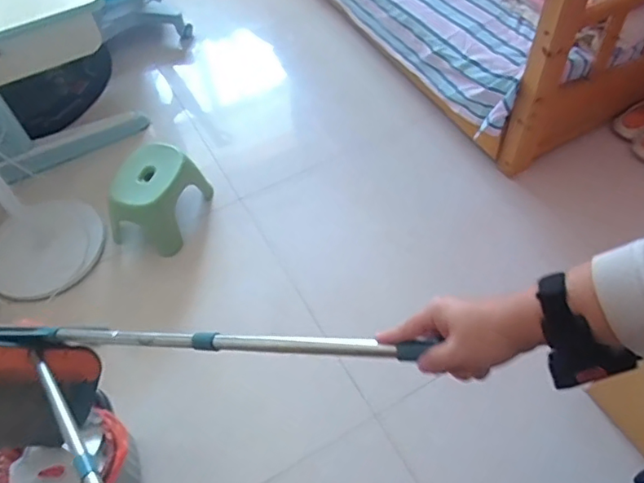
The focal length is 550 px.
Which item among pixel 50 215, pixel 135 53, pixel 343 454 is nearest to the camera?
pixel 343 454

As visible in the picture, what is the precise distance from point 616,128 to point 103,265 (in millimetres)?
1664

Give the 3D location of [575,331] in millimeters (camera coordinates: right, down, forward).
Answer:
(204, 72, 442)

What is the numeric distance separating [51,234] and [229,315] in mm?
560

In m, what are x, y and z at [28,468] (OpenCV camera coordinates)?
(-0.548, 0.425, 1.047)

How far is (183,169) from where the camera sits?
1.723 metres

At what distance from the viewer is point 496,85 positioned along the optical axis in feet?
5.198

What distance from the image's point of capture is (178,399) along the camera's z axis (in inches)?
52.07

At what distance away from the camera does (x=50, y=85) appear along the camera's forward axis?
2137 mm

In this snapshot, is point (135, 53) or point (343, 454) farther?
point (135, 53)

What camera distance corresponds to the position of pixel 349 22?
2.325 metres

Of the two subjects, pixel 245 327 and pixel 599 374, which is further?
pixel 245 327

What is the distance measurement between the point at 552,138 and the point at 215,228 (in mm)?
1065

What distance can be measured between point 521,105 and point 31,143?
5.085 ft

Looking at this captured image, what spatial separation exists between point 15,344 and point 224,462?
0.638 meters

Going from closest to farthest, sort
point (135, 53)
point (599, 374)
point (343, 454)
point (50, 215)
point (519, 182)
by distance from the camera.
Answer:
point (599, 374)
point (343, 454)
point (50, 215)
point (519, 182)
point (135, 53)

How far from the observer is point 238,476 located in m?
1.338

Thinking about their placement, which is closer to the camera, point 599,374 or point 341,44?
point 599,374

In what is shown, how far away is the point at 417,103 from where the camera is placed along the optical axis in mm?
2041

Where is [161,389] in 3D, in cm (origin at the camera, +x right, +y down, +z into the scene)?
(-38.1, 35.1, 131.7)

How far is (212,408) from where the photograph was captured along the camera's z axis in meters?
1.338

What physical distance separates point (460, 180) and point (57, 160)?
138.8cm

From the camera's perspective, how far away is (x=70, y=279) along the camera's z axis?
162.3 centimetres
